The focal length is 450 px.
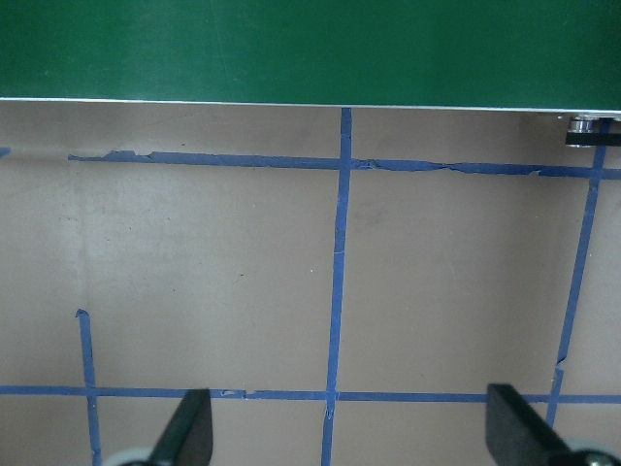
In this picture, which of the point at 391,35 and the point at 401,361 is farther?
the point at 401,361

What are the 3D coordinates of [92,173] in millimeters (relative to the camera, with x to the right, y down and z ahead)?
(-202, -51, 405)

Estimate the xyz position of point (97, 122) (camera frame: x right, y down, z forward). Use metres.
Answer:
(-0.193, -0.095, 0.395)

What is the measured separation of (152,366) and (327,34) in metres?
0.352

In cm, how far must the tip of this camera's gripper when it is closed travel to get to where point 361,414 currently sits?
34.0

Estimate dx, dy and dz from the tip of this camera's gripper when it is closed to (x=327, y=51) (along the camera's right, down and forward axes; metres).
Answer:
(-0.003, -0.188, 0.161)

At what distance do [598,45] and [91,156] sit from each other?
42.0 centimetres

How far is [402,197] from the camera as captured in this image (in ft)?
1.375

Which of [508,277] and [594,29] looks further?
[508,277]

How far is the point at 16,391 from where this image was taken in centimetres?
45.3

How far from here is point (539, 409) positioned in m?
0.476

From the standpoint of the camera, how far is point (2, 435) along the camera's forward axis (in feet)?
1.523

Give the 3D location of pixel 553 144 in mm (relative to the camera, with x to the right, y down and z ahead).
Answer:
(218, -79, 411)

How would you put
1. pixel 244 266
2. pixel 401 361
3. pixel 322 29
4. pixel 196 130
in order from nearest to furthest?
pixel 322 29 < pixel 196 130 < pixel 244 266 < pixel 401 361

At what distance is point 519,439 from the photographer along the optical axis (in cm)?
12.2

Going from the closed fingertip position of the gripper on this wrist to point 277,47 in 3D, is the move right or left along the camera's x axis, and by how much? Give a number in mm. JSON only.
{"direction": "left", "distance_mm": 38}

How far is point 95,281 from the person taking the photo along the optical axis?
1.406 feet

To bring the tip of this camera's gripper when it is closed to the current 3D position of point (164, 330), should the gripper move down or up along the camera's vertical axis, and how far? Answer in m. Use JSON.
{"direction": "down", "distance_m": 0.039}

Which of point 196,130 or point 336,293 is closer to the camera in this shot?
point 196,130

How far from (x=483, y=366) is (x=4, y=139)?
50.5cm

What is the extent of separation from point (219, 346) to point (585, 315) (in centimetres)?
37.0

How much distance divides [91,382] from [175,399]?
85 mm

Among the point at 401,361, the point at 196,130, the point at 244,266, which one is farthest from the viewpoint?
the point at 401,361

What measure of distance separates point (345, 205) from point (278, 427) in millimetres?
246

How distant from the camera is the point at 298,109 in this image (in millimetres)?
397

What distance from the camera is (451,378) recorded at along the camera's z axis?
0.464 meters

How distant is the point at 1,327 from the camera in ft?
1.432
